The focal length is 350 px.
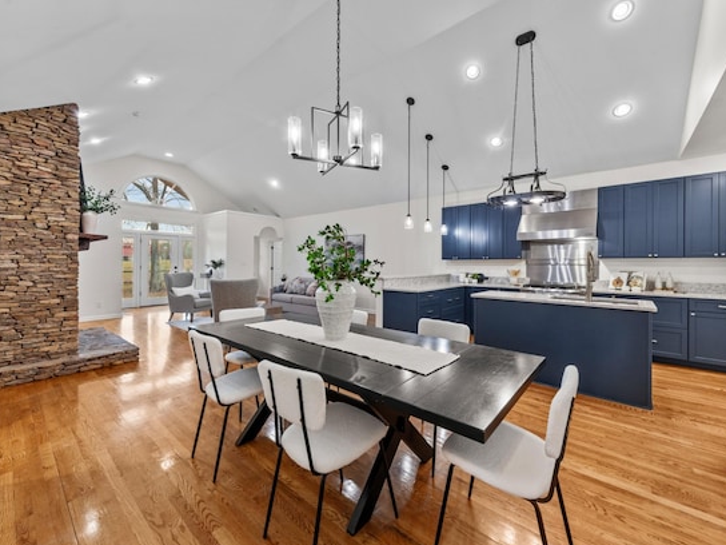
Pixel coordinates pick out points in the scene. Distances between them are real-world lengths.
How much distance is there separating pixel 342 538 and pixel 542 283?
193 inches

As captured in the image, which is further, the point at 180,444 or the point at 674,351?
the point at 674,351

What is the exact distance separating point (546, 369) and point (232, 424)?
286 centimetres

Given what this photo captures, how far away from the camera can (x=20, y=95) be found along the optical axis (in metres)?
2.93

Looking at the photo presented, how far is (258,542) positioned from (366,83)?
494cm

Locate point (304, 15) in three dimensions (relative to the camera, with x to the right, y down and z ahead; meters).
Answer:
(-0.53, -2.38, 3.32)

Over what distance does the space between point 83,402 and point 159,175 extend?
23.0ft

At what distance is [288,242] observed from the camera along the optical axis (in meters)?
10.2

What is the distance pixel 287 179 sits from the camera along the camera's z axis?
813cm

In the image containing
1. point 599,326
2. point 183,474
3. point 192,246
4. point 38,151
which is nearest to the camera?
point 183,474

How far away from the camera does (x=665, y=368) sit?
3931 mm

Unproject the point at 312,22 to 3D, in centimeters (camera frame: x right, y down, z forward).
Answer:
(-48, -246, 352)

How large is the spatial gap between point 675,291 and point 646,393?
2.17 m

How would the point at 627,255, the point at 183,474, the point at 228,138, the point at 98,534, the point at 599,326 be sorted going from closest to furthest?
the point at 98,534 < the point at 183,474 < the point at 599,326 < the point at 627,255 < the point at 228,138

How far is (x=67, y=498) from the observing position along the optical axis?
195 centimetres

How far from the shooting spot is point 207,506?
72.6 inches

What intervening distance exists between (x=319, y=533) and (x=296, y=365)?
765mm

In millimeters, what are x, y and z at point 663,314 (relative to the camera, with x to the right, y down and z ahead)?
(3576, 499, 3997)

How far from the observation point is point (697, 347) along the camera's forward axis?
3759 millimetres

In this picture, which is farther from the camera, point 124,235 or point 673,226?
point 124,235

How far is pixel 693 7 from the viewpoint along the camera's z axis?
2861 millimetres

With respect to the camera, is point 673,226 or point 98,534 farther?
point 673,226

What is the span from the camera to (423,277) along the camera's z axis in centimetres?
580
